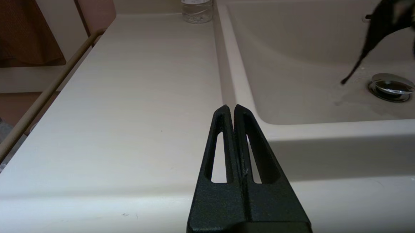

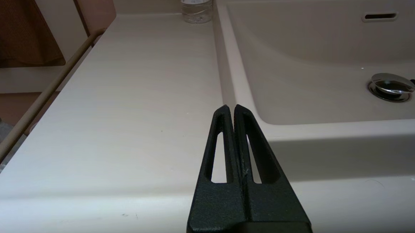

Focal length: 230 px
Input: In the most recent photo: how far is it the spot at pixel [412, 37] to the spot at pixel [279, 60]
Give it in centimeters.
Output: That's roughly 24.9 centimetres.
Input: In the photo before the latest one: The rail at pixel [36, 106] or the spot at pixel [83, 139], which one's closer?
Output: Going with the spot at pixel [83, 139].
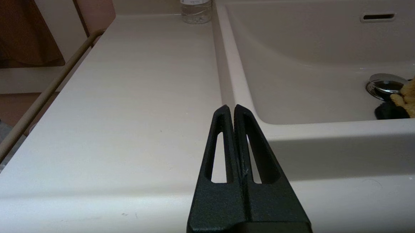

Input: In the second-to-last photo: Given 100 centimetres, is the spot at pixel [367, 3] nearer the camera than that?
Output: yes
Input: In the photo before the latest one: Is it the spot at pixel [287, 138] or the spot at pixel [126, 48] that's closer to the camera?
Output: The spot at pixel [287, 138].
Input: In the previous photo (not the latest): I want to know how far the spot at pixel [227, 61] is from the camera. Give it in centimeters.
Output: It's about 25.4 centimetres away.
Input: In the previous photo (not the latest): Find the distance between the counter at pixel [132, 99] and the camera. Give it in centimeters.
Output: 30.0 centimetres from the camera.
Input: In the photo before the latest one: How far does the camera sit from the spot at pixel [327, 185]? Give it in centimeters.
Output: I'd say 18.9 centimetres.
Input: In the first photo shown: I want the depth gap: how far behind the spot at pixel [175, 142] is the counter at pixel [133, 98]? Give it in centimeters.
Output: Roughly 5.8 centimetres.
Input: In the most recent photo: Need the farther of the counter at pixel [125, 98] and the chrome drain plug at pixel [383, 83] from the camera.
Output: the chrome drain plug
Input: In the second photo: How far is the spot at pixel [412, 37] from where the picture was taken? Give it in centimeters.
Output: 42.9 centimetres or so.
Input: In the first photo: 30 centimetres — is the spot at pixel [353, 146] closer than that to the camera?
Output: yes
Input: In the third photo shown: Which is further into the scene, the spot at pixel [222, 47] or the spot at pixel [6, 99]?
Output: Farther: the spot at pixel [6, 99]
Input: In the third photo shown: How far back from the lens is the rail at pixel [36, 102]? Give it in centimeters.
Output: The depth is 33.4 centimetres.
